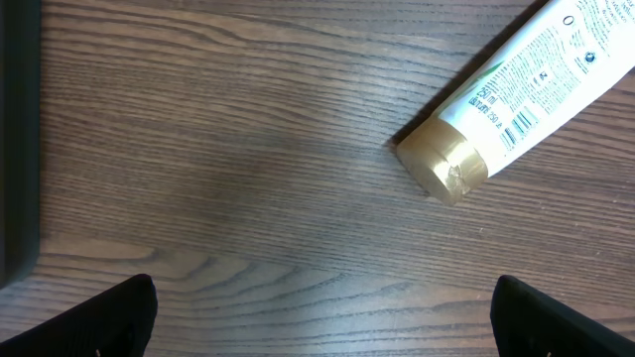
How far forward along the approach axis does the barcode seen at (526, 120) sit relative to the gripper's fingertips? 9.7 centimeters
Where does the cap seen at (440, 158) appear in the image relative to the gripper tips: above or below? above
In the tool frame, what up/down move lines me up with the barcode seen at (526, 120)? up by 2.5 centimeters
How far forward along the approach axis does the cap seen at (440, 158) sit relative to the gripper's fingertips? 8.8 centimeters
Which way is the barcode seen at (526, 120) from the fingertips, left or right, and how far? right by 11.1 centimeters
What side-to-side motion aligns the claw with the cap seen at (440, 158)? right by 6.5 centimeters
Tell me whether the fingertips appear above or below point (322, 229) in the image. below
